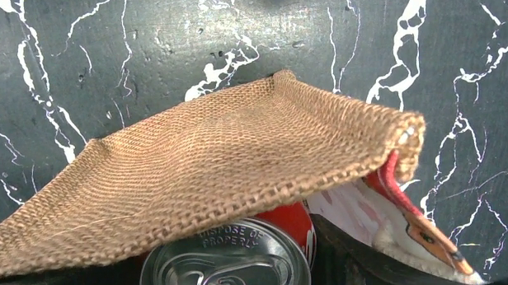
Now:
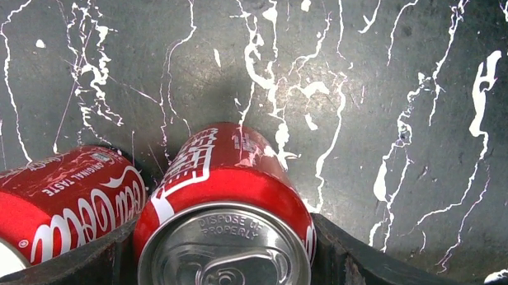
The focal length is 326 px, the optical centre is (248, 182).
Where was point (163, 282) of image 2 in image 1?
moved
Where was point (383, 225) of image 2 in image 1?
[29, 44]
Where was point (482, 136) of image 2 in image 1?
out of view
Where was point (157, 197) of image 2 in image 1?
out of view
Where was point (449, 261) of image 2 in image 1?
[131, 80]
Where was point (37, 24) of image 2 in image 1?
out of view
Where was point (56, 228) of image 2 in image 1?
out of view
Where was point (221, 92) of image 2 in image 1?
out of view
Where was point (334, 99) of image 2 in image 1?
out of view
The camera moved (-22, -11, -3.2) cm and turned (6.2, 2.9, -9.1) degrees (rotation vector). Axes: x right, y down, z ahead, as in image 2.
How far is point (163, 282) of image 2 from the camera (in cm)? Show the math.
In image 1: it moved, so can't triangulate
Depth by eye ≈ 10.2 cm
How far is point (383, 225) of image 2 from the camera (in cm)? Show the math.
In image 1: (29, 44)
Lens distortion: small
Without the rotation = (29, 44) rotated by (-6.2, -2.9, 9.1) degrees = (37, 47)
Parallax in x = 37 - 383 = -346 px
Pixels from centre = 37 - 248 = -211 px
Depth = (focal length × move right - pixels from centre × move ahead) / parallax = (326 × (-22) - (-211) × (-3.2)) / (-346) = (-7172 - 675.2) / (-346) = -7847.2 / (-346) = 22.7 cm
